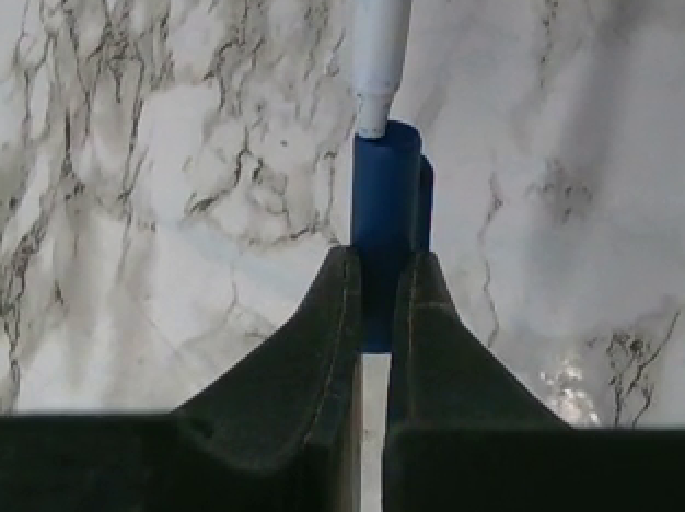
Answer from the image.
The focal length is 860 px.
shallower of the spot at [204, 60] and the spot at [561, 22]	spot at [561, 22]
closest between the spot at [237, 296] and the spot at [594, 184]	spot at [594, 184]
proximity winner the spot at [366, 62] vs the spot at [292, 219]	spot at [366, 62]
the spot at [101, 390] observed depth (millimetres)	282
